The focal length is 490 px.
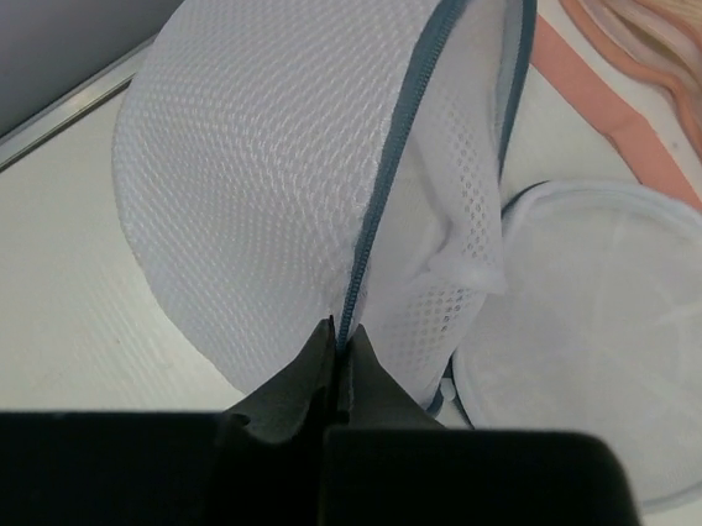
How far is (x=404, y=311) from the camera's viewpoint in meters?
0.180

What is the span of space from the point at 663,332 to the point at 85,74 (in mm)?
346

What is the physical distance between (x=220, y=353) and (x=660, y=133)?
248 millimetres

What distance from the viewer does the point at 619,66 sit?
0.817ft

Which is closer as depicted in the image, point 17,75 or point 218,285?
point 218,285

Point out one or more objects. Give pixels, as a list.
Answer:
- laundry bag (256, 161)

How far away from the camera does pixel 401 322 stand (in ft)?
0.588

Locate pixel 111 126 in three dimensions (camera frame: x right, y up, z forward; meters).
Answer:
(-0.127, 0.073, 0.260)

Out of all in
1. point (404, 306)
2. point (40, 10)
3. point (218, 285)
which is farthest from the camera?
point (40, 10)

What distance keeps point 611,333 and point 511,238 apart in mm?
77

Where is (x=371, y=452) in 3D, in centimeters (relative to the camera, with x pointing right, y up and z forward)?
(0.1, -1.3, 3.2)

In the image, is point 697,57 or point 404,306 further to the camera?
point 697,57

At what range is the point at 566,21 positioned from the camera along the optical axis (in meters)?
0.250

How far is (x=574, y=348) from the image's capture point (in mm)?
255

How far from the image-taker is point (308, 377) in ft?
0.320

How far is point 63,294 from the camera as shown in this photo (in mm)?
266

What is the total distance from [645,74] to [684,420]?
18.6 centimetres

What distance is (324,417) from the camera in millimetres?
78
